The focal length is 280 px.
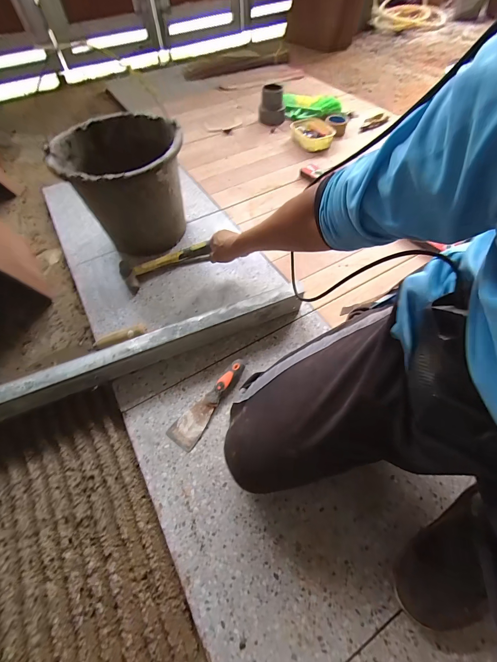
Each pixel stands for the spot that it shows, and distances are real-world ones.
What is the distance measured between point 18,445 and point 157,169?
2.121ft

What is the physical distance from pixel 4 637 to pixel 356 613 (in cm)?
52.1

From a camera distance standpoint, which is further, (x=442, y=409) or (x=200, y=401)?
(x=200, y=401)

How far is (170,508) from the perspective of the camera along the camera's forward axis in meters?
0.494

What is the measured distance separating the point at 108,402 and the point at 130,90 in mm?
1763

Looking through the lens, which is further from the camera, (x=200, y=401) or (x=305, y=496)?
(x=200, y=401)

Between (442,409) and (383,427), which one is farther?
(383,427)

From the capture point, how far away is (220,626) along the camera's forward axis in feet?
1.345

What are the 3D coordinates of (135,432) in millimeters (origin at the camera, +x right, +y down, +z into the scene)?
(-227, 204, 571)

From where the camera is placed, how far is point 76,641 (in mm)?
414

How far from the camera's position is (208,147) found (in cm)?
117.9

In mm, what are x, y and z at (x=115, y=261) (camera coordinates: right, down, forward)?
(-397, -209, 851)

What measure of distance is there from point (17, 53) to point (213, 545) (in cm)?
266.9

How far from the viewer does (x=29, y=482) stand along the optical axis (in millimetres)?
534

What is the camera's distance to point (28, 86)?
1712mm

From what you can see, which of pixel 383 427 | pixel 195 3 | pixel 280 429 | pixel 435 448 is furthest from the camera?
pixel 195 3

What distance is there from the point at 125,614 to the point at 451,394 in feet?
1.817

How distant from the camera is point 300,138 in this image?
3.765ft

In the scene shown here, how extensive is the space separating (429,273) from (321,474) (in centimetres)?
31.1

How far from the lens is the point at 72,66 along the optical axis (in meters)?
1.838

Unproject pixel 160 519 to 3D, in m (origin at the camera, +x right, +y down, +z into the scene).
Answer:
(-0.151, 0.324, 0.487)

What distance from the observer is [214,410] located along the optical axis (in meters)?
0.582

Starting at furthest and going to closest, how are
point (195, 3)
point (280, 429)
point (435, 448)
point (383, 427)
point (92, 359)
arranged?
1. point (195, 3)
2. point (92, 359)
3. point (280, 429)
4. point (383, 427)
5. point (435, 448)
